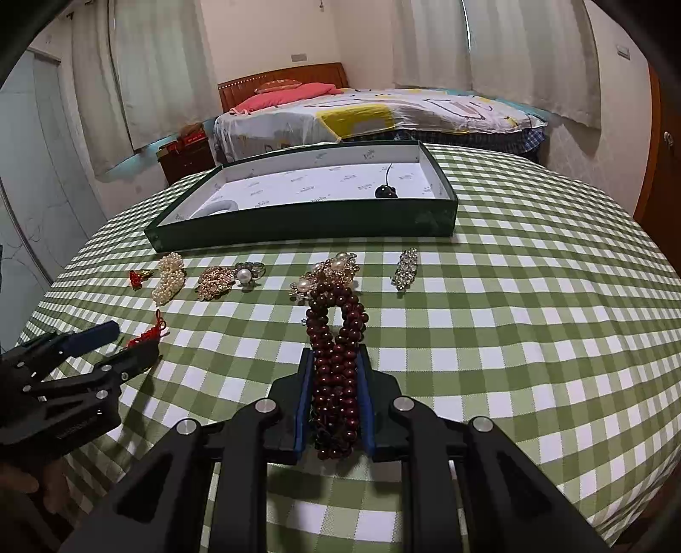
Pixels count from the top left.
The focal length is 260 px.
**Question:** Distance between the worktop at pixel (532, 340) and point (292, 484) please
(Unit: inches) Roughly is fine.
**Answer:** 6 inches

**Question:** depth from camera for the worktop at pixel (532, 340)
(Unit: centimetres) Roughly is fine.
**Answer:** 12 centimetres

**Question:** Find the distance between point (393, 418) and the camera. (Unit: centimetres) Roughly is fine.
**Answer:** 7 centimetres

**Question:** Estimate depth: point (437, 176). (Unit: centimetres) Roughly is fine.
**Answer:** 23 centimetres

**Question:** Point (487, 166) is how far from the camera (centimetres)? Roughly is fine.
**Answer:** 32 centimetres

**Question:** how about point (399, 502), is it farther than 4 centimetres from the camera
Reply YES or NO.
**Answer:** YES

